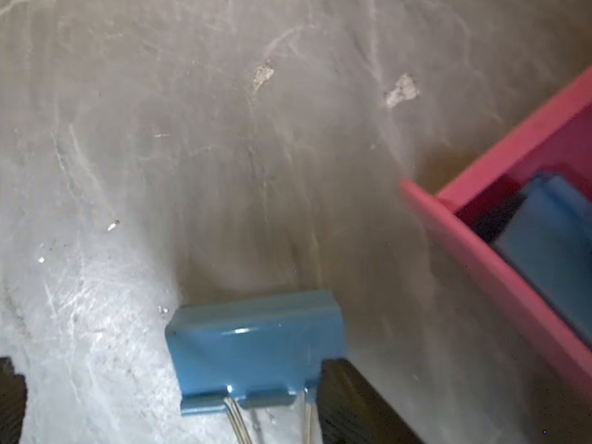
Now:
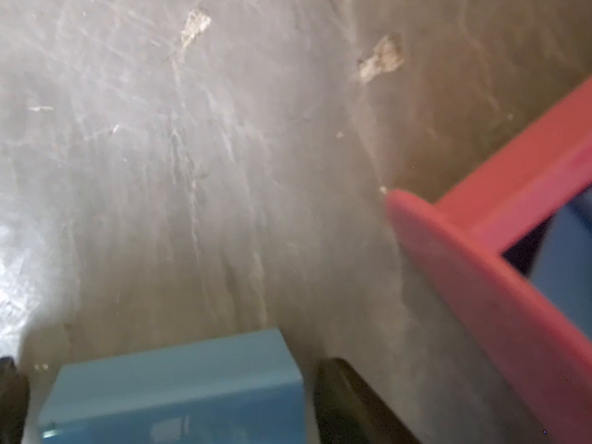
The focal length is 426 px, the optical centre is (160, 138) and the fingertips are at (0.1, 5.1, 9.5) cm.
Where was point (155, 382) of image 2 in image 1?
[240, 316]
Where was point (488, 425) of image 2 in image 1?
[514, 377]
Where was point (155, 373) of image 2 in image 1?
[240, 312]
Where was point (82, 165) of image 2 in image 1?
[188, 172]
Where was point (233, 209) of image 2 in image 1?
[294, 201]
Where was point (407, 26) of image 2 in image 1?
[422, 65]
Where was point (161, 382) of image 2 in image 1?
[244, 317]
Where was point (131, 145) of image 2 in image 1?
[220, 158]
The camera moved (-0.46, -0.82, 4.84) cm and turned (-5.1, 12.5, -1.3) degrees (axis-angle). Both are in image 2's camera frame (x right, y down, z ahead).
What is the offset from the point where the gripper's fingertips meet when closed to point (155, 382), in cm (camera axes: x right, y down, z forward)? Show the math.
Match in image 1: (240, 316)
Lens distortion: small
With the camera's turn undone = (240, 316) rotated by (5.1, -12.5, 1.3) degrees = (142, 271)
Shift in y = 271 - 382 = -111 px
Pixels from centre = 271 - 138 = 133 px
Depth = (focal length · move down - pixels from centre · move ahead) / shift = (426 · (-0.82) - 133 · 4.84) / (-111) = (-349.32 - 643.72) / (-111) = -993.04 / (-111) = 8.9 cm
Right of the camera ≈ -0.1 cm
Down from the camera ≈ 4.8 cm
From the fingertips = (right, down, depth) - fingertips = (-0.1, 4.8, 8.9) - (0.1, 5.1, 9.5) = (-0.2, -0.3, -0.6) cm
Would the fingertips close on that exact spot? yes
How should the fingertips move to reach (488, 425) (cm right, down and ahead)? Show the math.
Match in image 1: (514, 377)
Lens distortion: small
With the camera's turn undone = (514, 377) rotated by (5.1, -12.5, 1.3) degrees = (365, 308)
Shift in x = 365 - 488 = -123 px
Pixels from centre = 365 - 160 = 205 px
Depth = (focal length · move right - pixels from centre · move ahead) / shift = (426 · (-0.46) - 205 · 4.84) / (-123) = (-195.96 - 992.2) / (-123) = -1188.16 / (-123) = 9.7 cm
Right of the camera ≈ 7.4 cm
Down from the camera ≈ 6.1 cm
From the fingertips = (right, down, depth) - fingertips = (7.4, 6.1, 9.7) - (0.1, 5.1, 9.5) = (7.3, 1.0, 0.2) cm
Would the fingertips close on that exact spot? no
